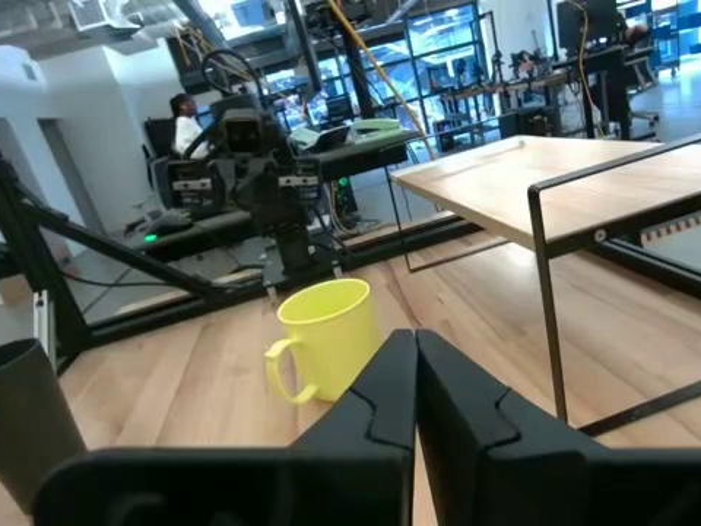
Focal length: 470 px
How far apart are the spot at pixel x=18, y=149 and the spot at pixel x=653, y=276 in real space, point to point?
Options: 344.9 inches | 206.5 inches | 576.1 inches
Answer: 206.5 inches
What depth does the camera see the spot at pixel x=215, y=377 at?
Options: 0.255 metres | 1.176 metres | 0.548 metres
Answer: 0.548 metres
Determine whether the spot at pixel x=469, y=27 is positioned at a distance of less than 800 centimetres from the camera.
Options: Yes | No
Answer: Yes
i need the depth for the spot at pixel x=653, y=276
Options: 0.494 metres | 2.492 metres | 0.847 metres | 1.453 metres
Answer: 0.494 metres
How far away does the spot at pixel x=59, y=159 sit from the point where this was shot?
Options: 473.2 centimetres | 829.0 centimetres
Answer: 473.2 centimetres
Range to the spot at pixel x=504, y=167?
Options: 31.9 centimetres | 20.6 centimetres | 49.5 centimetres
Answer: 49.5 centimetres
